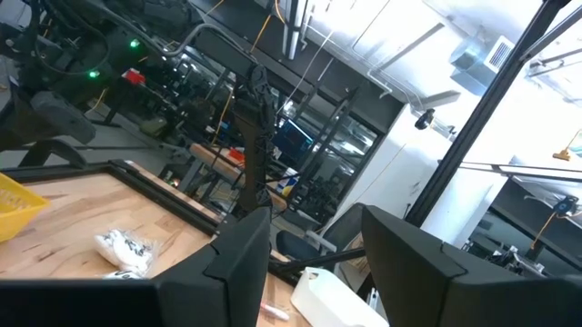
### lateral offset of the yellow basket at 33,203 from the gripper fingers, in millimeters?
left by 340

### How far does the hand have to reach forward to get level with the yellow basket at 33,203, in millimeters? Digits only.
232

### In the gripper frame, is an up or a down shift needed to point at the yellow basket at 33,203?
down

